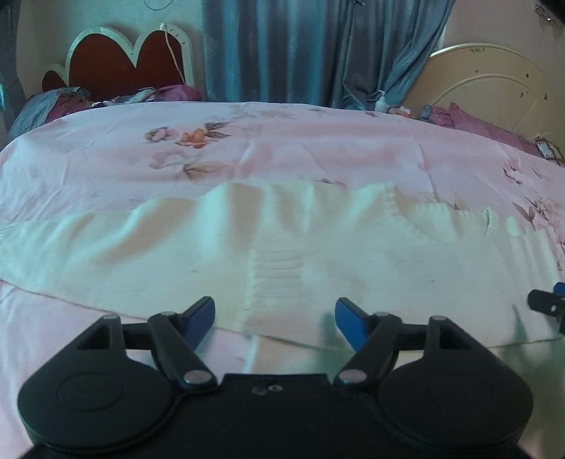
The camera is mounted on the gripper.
The surface at [157, 78] is how far from the surface at [463, 98]? Measure in inches.
roughly 76.0 inches

Checking: how far is the surface at [463, 98] from my camera right now? Measure in inches.
roughly 45.5 inches

Where along the depth axis is the surface at [266, 238], counting from the camera? Measure in inches.
roughly 8.9 inches

From this vantage point, how far off is the surface at [214, 46]? Measure in inches.
roughly 45.2 inches

